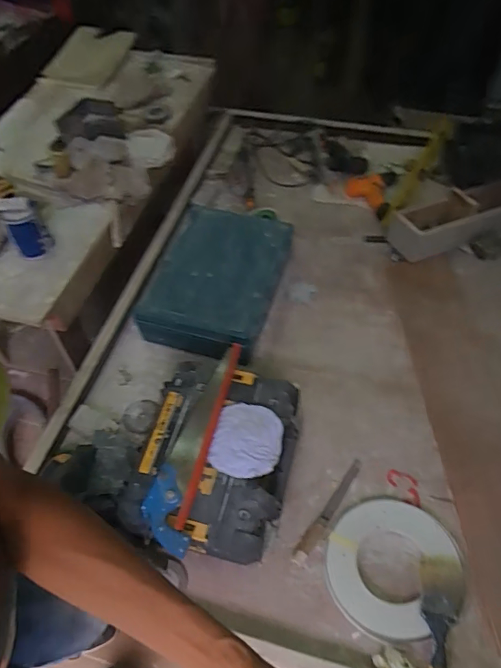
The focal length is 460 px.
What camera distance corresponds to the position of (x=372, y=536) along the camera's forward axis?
93.8cm

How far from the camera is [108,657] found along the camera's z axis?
1072 mm

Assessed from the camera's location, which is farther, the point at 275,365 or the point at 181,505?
the point at 275,365

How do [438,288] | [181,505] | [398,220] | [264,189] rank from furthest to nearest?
[264,189] → [398,220] → [438,288] → [181,505]

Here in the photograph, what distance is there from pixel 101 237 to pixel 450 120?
63.92 inches

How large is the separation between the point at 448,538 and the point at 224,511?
1.538ft

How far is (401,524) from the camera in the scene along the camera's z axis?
95.5cm

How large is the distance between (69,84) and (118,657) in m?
1.99

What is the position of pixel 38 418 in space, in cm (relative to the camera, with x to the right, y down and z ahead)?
(-76.9, 32.5, 161.7)

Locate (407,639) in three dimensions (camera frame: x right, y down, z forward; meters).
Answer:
(0.302, 0.596, 0.809)

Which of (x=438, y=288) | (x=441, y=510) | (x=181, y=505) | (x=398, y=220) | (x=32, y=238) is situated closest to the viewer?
(x=181, y=505)

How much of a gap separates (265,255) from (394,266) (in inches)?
16.24

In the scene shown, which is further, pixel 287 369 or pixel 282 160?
pixel 282 160

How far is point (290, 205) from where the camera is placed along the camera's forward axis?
1.78 metres

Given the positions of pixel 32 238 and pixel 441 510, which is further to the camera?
pixel 32 238

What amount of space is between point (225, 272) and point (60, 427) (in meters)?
0.60

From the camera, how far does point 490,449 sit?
1.07 metres

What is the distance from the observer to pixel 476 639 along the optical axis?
0.84 m

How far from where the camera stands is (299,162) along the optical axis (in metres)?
1.90

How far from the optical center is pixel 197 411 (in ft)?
3.37

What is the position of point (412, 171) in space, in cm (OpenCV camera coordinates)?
(58.0, -54.8, 185.2)

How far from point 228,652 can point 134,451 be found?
2.637ft

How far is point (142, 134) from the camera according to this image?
64.74 inches
